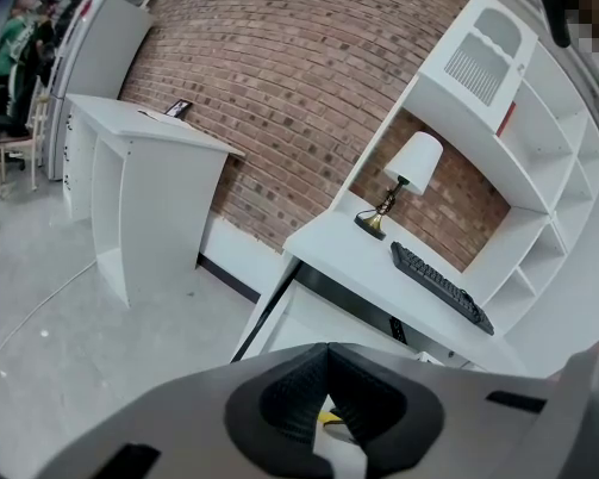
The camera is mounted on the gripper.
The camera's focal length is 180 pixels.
The camera sees the lamp located at (413, 167) at a depth of 0.473 metres.
The segment joining the lamp located at (413, 167) and the spot at (337, 95) has a length of 0.525 metres.
The distance from the camera to the spot at (467, 275) is 0.624 metres.
The spot at (236, 244) lies at roughly 1.069 metres from the camera.
From the spot at (199, 116) to the spot at (467, 275) it is 1.667 metres.
For the spot at (199, 116) versus the spot at (337, 95), closer to the camera is the spot at (337, 95).
Seen from the camera, the spot at (295, 240) lies at a depth of 0.232 metres.
The spot at (311, 123) lies at roughly 0.775 metres from the camera.
